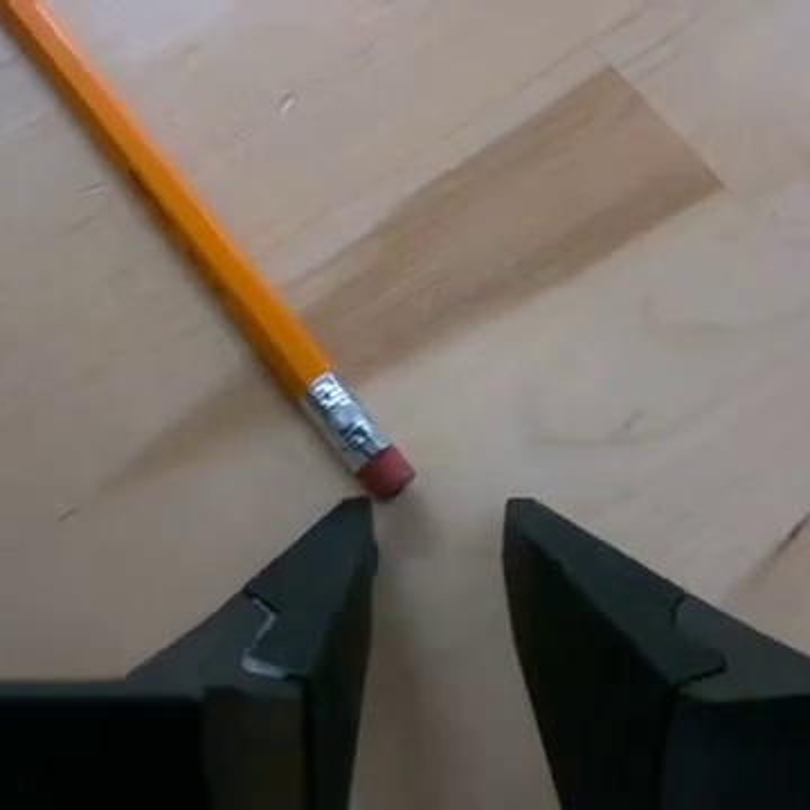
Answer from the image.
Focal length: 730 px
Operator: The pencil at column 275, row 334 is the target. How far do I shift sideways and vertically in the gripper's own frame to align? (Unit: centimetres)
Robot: Shift 2.6 centimetres left and 2.9 centimetres up.
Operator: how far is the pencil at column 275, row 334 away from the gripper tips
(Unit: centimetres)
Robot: Close to 4.0 centimetres.
